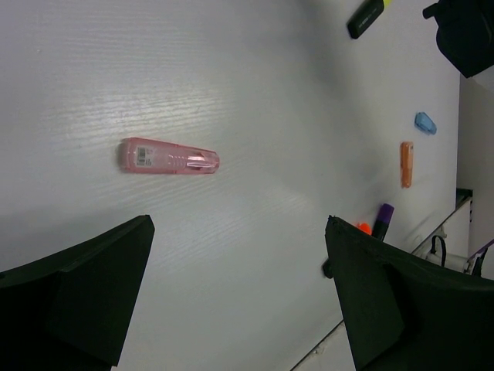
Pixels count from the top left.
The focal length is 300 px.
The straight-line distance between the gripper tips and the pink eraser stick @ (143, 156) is 11 cm.
